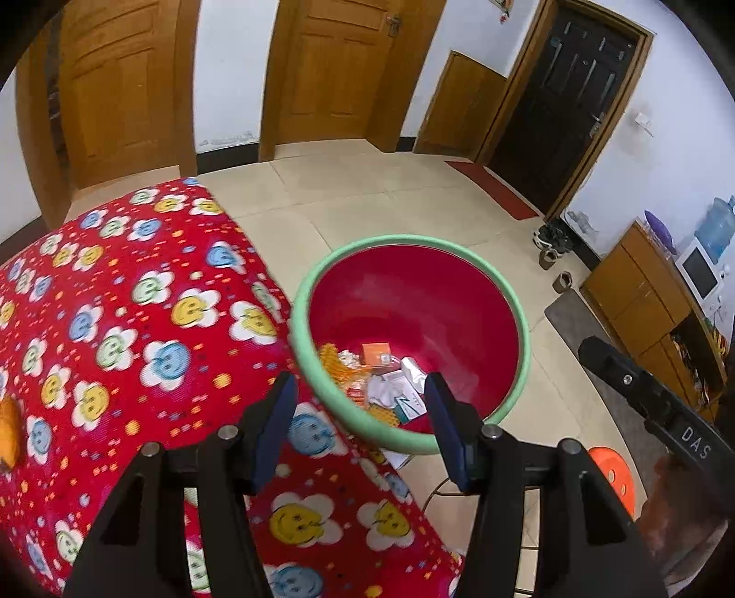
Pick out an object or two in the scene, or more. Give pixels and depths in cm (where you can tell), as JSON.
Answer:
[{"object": "small orange box", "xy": [377, 353], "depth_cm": 45.1}, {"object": "red flower cloth", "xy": [137, 331], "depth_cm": 15.7}, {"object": "cabinet", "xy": [643, 294]}, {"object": "orange plastic stool", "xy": [613, 474]}]

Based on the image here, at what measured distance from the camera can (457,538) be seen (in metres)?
0.496

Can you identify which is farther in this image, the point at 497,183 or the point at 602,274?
the point at 497,183

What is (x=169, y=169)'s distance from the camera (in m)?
1.168

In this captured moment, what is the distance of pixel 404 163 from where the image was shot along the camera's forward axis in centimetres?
174.2

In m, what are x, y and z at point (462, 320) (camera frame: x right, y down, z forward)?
(0.133, 0.022, 0.369)

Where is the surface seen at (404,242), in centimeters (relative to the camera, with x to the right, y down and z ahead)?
(4.8, -7.5, 33.2)

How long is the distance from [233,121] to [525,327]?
1491 millimetres

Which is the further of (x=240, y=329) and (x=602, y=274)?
(x=602, y=274)

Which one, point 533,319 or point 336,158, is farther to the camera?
point 336,158

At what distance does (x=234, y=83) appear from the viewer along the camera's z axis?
3.000 ft

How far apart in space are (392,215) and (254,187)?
685mm

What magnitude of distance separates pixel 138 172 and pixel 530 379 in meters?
2.181

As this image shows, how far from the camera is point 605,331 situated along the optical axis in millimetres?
1197

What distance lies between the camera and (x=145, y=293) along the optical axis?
0.178 meters

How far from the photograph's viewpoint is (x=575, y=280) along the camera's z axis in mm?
1424

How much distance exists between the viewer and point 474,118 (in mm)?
1830

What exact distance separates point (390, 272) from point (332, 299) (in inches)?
3.38
